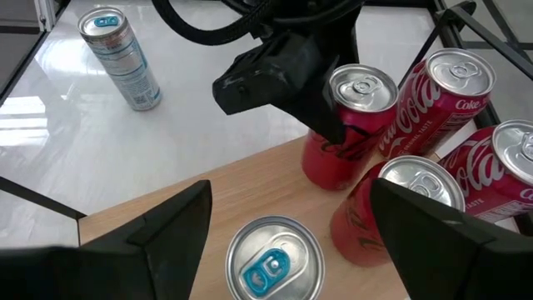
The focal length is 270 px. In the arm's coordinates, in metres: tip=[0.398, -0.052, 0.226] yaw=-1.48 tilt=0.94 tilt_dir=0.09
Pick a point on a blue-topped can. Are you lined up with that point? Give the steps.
Blue-topped can: at (275, 259)
Where the gripper would land if lowered straight down: (283, 229)
Gap right in the picture ~ -0.004 m
Gap up in the picture ~ -0.015 m
Picture right, in the arm's axes = (cos(yaw), sin(yaw)) = (cos(-1.48), sin(-1.48)) = (0.091, -0.996)
Picture up, in the arm's axes = (-sin(yaw), cos(yaw)) = (0.996, 0.091)
Move = gap right * picture right + gap up * picture up = -0.004 * (0.091, -0.996) + (-0.015) * (0.996, 0.091) = (-0.015, 0.003) m
Goal = tip + move = (0.398, -0.052) + (-0.015, 0.003) = (0.383, -0.049) m
Distance to move = sqrt((-0.015)**2 + 0.003**2) = 0.015 m
Lined up (within 0.02 m)? 0.015 < 0.02, so yes
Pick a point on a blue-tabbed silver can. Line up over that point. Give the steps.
Blue-tabbed silver can: at (104, 27)
Where the gripper would land if lowered straight down: (283, 229)
Gap right in the picture ~ -0.189 m
Gap up in the picture ~ 0.233 m
Picture right, in the arm's axes = (cos(yaw), sin(yaw)) = (cos(-1.48), sin(-1.48)) = (0.091, -0.996)
Picture up, in the arm's axes = (-sin(yaw), cos(yaw)) = (0.996, 0.091)
Move = gap right * picture right + gap up * picture up = -0.189 * (0.091, -0.996) + 0.233 * (0.996, 0.091) = (0.215, 0.209) m
Goal = tip + move = (0.398, -0.052) + (0.215, 0.209) = (0.613, 0.157) m
Distance to move = sqrt(0.215**2 + 0.209**2) = 0.300 m
Already lined up (within 0.02 m)? 0.300 >= 0.02, so no
